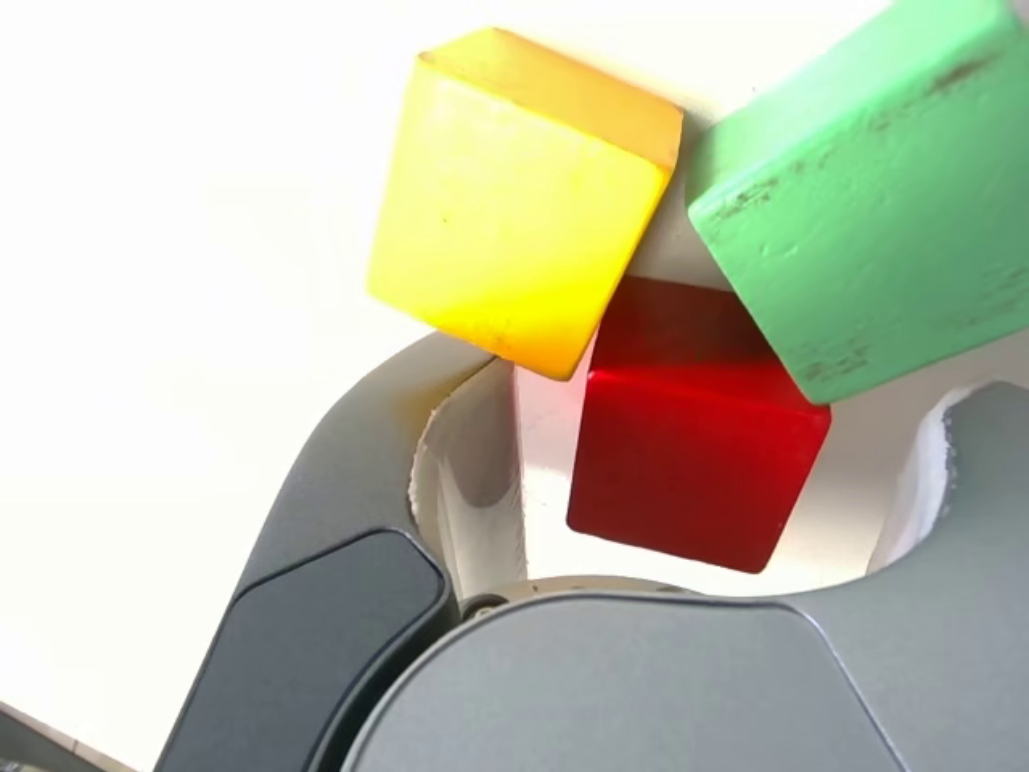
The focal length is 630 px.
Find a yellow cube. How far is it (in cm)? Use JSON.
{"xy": [534, 161], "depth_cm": 8.9}
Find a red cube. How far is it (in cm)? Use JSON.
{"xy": [701, 438], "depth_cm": 10.8}
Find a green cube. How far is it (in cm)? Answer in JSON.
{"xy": [859, 200], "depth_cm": 8.2}
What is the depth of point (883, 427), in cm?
14.1
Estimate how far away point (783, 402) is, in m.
0.103
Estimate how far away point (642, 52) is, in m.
0.112
